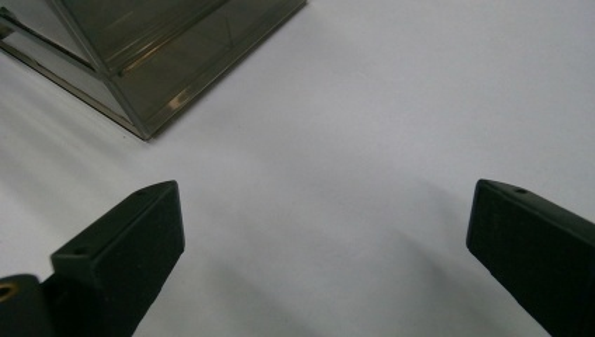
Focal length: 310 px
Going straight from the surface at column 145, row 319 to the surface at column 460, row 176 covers 12.8cm.
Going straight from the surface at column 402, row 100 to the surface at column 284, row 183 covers 7.1cm.
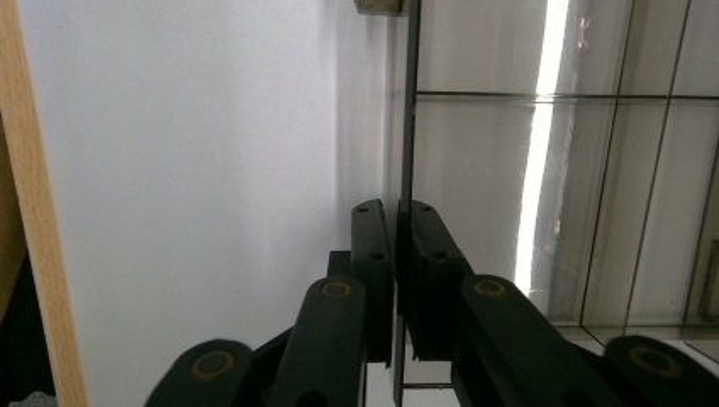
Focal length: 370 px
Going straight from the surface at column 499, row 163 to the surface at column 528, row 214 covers 2.0cm.
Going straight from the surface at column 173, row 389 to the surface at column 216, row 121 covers 7.7cm.
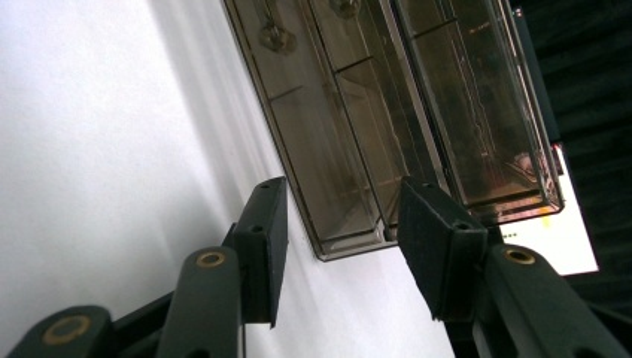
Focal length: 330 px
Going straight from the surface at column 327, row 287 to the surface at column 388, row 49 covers 11.5cm.
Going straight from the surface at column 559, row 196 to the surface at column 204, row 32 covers 15.3cm.
